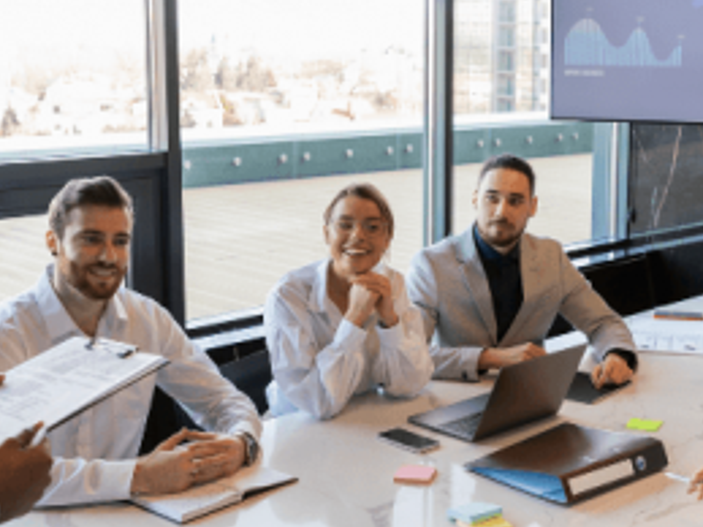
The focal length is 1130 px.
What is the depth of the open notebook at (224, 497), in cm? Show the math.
Opposite edges: (149, 511), (289, 474)
Real span ≈ 28.1 cm
Span in pixels = √((289 - 149)² + (511 - 474)²) = 145 px
Depth = focal length × real span / span in pixels = 1130 × 28.1 / 145 = 219.0 cm
